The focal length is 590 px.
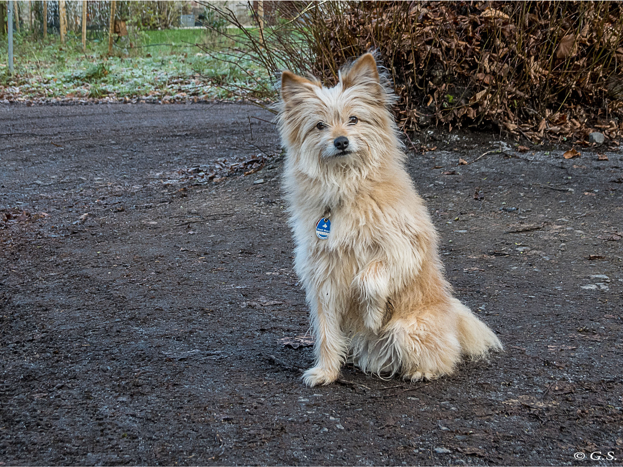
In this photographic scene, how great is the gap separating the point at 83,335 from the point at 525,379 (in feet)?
10.1

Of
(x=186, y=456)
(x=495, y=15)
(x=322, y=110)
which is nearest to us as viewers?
(x=186, y=456)

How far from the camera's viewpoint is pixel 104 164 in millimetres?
9949

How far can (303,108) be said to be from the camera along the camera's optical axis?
364 cm

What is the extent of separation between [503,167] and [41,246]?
5.80 metres

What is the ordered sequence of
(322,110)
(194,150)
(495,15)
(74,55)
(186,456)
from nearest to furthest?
(186,456)
(322,110)
(495,15)
(194,150)
(74,55)

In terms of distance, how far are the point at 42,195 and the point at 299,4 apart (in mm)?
4580

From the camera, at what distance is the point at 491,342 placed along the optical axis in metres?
3.92

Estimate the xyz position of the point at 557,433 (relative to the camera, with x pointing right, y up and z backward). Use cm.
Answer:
(128, -104, -310)

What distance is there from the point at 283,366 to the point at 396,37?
5526 mm

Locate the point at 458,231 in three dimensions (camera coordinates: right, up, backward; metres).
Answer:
(1.62, 0.02, -6.53)

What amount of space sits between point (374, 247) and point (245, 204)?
430 centimetres

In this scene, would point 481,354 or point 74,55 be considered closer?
point 481,354

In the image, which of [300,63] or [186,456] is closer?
[186,456]

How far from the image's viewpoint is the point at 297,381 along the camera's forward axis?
3716 millimetres

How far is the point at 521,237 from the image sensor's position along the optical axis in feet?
20.6

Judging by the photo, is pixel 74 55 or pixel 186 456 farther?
pixel 74 55

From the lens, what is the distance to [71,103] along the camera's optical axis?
15.5m

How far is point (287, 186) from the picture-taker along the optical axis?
153 inches

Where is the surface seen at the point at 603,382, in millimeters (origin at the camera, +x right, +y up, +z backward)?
(1748, -895, -3577)

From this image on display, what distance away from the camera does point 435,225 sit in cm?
678

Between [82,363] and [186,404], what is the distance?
37.9 inches

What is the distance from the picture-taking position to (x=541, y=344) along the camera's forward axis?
162 inches
